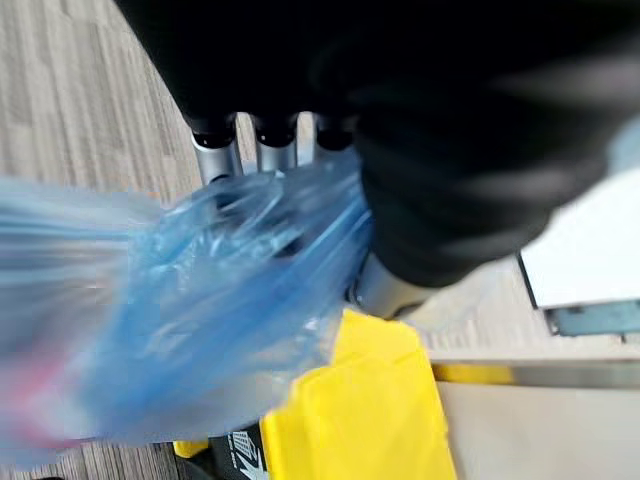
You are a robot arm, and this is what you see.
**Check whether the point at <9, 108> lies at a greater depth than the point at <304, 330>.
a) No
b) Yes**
b

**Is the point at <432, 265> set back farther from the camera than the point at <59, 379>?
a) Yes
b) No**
b

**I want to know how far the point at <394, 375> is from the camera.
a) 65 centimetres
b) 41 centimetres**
b

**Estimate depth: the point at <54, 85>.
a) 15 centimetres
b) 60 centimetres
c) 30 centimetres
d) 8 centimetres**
b

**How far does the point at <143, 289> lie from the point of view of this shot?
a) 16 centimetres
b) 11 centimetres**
b

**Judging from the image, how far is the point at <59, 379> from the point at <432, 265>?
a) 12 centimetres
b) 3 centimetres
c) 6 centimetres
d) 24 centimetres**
a

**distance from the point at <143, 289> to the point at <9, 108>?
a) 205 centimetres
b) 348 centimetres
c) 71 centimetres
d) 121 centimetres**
c

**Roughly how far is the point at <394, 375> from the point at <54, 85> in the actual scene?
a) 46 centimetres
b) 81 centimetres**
b

